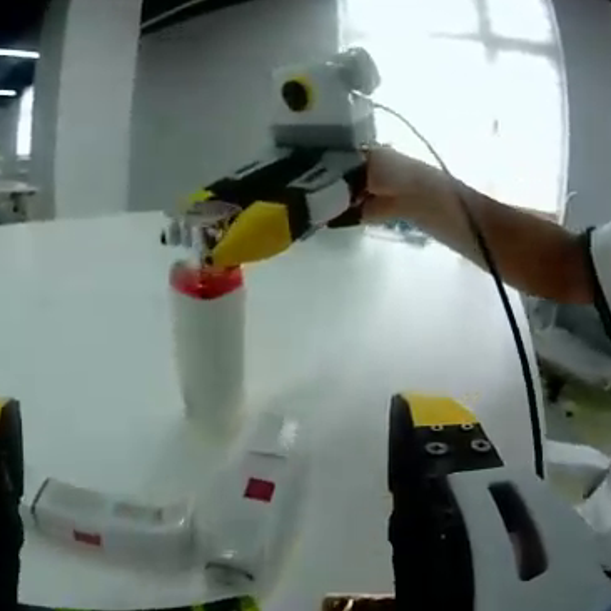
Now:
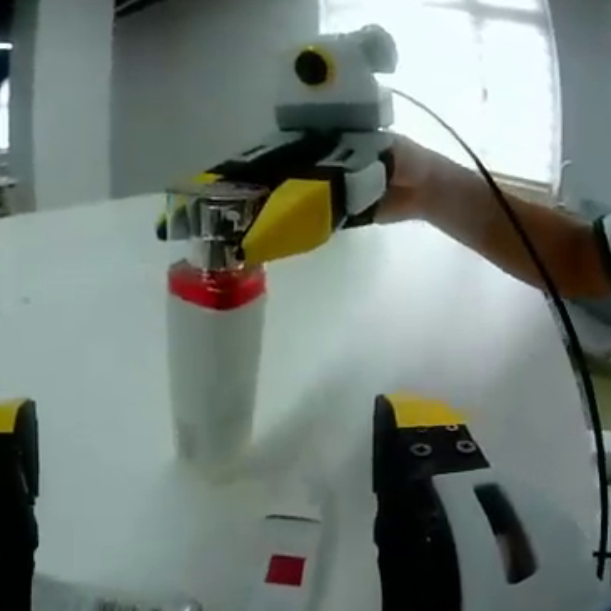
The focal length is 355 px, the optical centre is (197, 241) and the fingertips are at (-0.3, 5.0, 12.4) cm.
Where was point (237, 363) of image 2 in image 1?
[223, 344]
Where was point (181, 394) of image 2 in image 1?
[182, 370]
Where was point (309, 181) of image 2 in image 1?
[272, 203]
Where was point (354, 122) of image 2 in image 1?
[336, 141]
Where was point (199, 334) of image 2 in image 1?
[193, 321]
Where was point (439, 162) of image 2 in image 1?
[423, 169]
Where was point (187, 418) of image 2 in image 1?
[188, 389]
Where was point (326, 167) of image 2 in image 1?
[293, 188]
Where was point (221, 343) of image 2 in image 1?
[209, 328]
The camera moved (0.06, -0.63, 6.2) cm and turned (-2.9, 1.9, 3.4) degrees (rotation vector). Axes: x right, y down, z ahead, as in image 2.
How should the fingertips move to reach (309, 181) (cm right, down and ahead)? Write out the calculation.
Same point in image 1: (272, 203)
Lens distortion: too large to triangulate
Depth ≈ 14.3 cm
Right of the camera ≈ 4.7 cm
Down from the camera ≈ -2.5 cm
Offset = (right, down, depth) − fingertips = (4.7, -2.5, 14.3) − (-0.3, 5.0, 12.4) = (5.0, -7.5, 1.9) cm
Between the fingers? no
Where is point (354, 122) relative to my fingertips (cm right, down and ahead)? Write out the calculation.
Same point in image 1: (336, 141)
Lens distortion: too large to triangulate
Depth ≈ 19.8 cm
Right of the camera ≈ 9.9 cm
Down from the camera ≈ -7.4 cm
Offset = (right, down, depth) − fingertips = (9.9, -7.4, 19.8) − (-0.3, 5.0, 12.4) = (10.2, -12.4, 7.4) cm
Between the fingers? no
